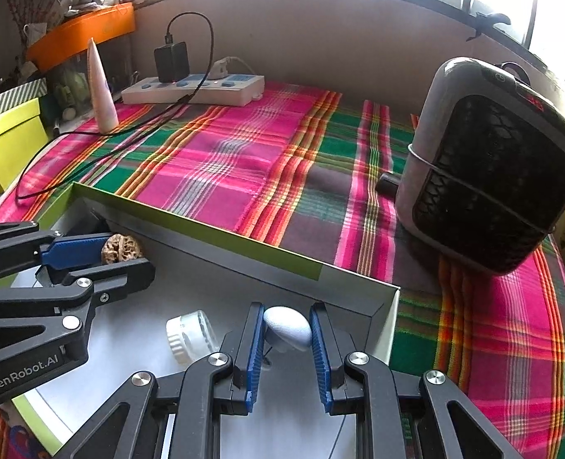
### How far does the spot at pixel column 332, row 50 lie from the point of view of this shot?
~0.351 m.

### What's the range from the camera to the spot at pixel column 358, row 58?
~0.347 m.

### When you look at this picture and think about how far things are from the camera, which would you say is nearer, the spot at pixel column 129, row 224 or the spot at pixel column 394, row 44?
The spot at pixel column 129, row 224.

### How much depth separates the spot at pixel column 243, row 350 from the spot at pixel column 386, row 322?
~0.020 m.

### Say the depth of the spot at pixel column 451, row 151.
~0.112 m.

### Length of the straight line joining the spot at pixel column 358, row 58 and the spot at pixel column 129, row 224?
~0.418 m.

